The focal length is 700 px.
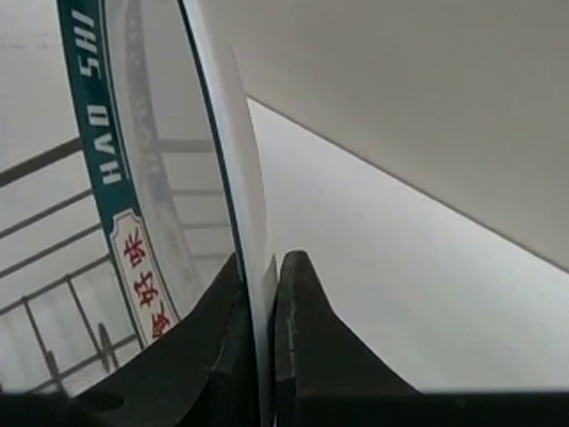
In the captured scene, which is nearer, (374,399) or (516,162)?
(374,399)

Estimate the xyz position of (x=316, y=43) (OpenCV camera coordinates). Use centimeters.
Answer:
(2.1, -10.9, 44.4)

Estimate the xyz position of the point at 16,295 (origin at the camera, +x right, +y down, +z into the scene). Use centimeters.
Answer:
(-18.0, 5.5, 47.8)

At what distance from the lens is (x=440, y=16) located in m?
0.356

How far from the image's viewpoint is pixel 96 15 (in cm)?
22.3

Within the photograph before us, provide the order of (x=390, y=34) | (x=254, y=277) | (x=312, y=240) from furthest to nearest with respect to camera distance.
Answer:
(x=312, y=240) → (x=390, y=34) → (x=254, y=277)

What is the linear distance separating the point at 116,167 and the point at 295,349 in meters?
0.176

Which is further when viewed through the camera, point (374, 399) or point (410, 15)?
point (410, 15)

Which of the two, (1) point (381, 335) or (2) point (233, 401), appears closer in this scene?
(2) point (233, 401)

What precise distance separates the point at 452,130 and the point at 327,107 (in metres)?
0.105

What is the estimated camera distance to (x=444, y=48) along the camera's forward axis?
1.219 ft

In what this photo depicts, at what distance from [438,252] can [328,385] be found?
1.308 ft

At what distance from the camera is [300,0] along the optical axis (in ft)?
1.380

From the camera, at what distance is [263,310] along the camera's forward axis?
110mm

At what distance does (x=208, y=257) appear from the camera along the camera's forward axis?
0.720 ft

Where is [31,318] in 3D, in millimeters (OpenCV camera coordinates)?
(-167, 68, 467)

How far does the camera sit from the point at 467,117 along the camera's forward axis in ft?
1.317

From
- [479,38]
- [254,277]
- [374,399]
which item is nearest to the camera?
[374,399]

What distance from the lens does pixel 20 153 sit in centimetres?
54.1

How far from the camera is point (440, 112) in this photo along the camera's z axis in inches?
16.26

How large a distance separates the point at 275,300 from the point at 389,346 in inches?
13.16

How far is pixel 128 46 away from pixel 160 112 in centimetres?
2.3

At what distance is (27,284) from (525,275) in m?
0.332
